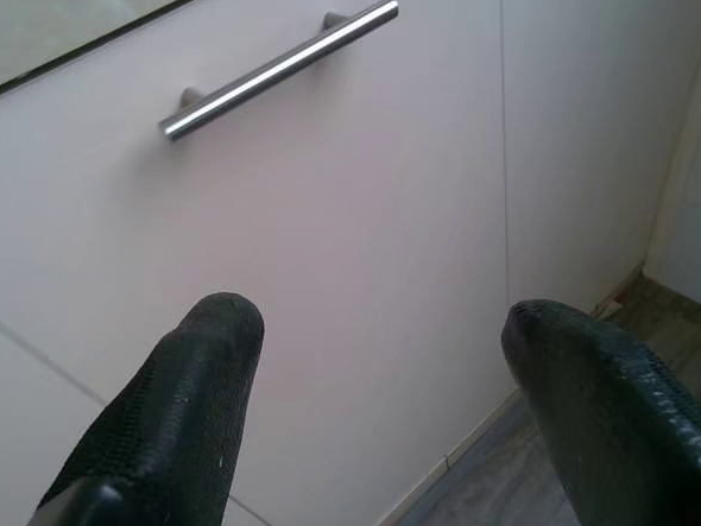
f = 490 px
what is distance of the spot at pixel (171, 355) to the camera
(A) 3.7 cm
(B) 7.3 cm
B

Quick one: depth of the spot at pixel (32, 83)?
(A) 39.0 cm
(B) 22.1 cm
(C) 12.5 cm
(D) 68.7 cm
B

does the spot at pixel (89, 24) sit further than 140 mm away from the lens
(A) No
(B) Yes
B

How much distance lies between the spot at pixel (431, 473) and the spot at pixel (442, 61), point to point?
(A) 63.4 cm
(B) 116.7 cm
A

